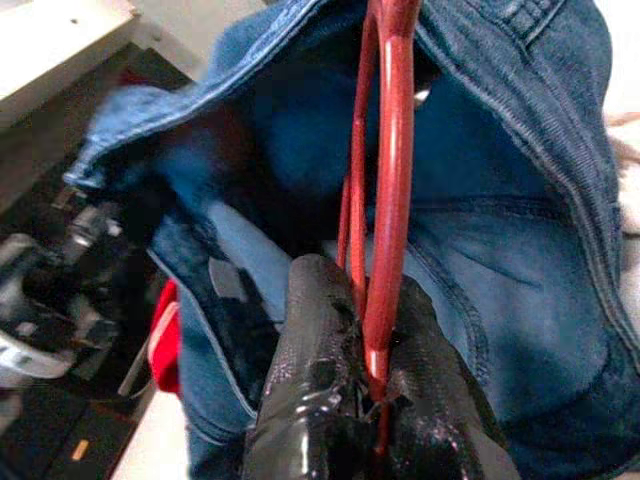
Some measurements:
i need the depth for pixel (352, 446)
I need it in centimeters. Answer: Its depth is about 5.5 centimeters.
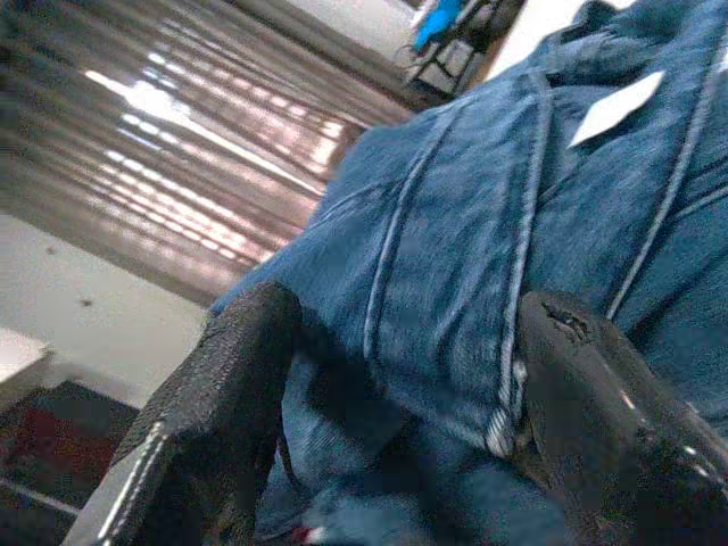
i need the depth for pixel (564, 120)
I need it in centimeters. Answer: Its depth is about 14.2 centimeters.
